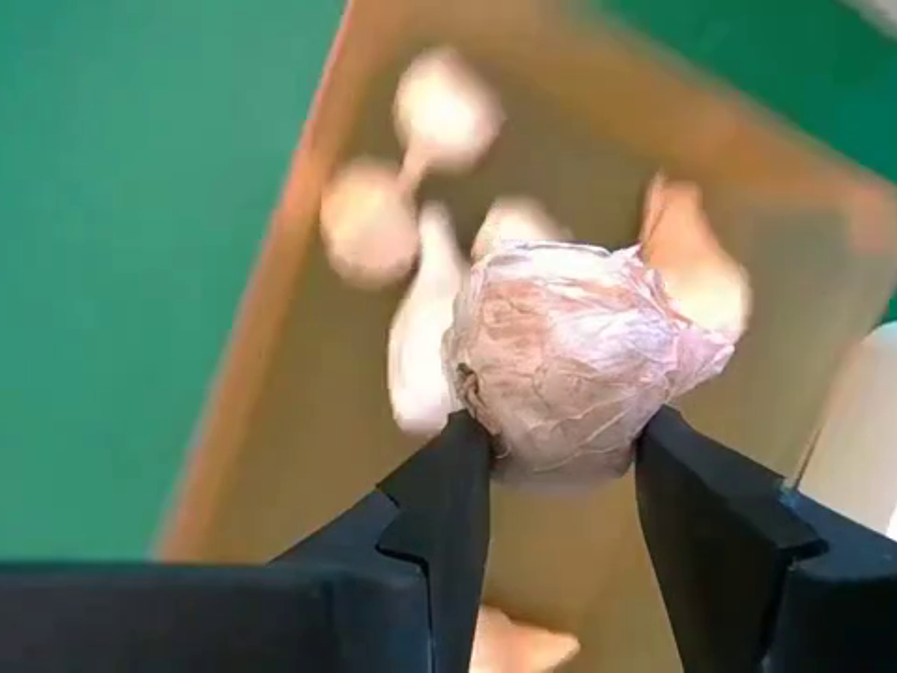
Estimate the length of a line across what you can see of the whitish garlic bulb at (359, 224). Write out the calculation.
True size ≈ 3.2 cm
Endpoints: (320, 230), (414, 216)
Apparent size = √((414 − 320)² + (230 − 216)²) = 95 px
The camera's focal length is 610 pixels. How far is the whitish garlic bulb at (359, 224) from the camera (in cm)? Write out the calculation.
Depth = focal length × true size ÷ apparent size = 610 × 3.2 ÷ 95 = 20.5 cm
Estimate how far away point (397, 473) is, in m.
0.08
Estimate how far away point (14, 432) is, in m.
0.21
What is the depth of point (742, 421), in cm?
27.7
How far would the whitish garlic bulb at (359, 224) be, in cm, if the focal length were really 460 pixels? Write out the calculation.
Depth = focal length × true size ÷ apparent size = 460 × 3.2 ÷ 95 = 15.5 cm
